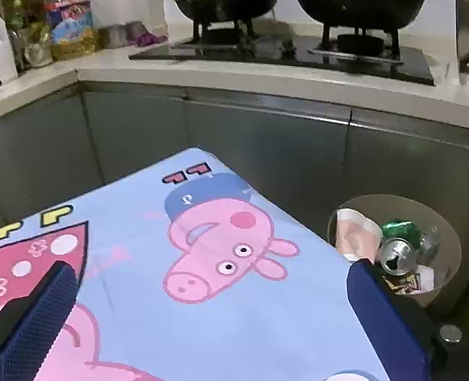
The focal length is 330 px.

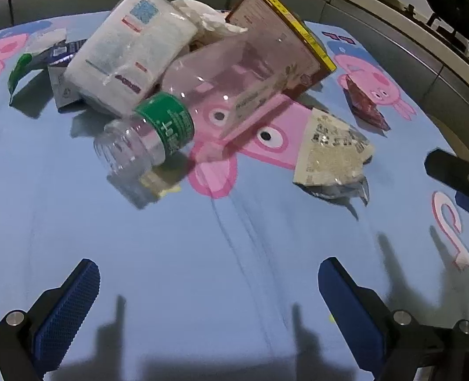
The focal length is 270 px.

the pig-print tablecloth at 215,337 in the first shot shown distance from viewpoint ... 30cm
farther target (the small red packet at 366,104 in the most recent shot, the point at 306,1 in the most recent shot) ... the point at 306,1 in the most recent shot
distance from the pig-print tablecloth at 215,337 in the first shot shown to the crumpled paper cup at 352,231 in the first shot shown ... 25cm
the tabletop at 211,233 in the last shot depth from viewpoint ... 17cm
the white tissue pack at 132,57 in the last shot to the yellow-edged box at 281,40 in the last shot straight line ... 15cm
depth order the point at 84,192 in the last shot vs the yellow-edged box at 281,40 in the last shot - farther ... the yellow-edged box at 281,40 in the last shot
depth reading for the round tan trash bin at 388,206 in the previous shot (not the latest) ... 51cm
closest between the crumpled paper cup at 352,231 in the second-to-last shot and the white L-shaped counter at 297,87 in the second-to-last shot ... the crumpled paper cup
